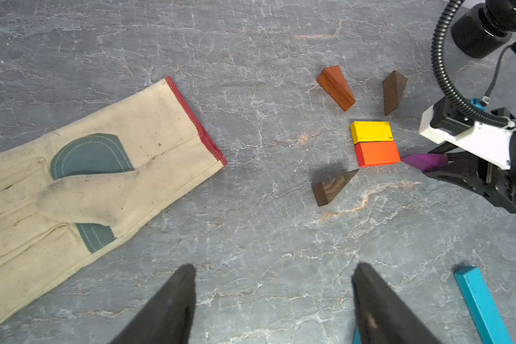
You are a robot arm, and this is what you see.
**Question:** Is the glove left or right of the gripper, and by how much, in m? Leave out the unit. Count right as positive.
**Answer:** -0.193

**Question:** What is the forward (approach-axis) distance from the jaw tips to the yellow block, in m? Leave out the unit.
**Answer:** 0.252

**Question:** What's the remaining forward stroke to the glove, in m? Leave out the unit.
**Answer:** 0.114

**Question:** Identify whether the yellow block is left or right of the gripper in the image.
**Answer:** right

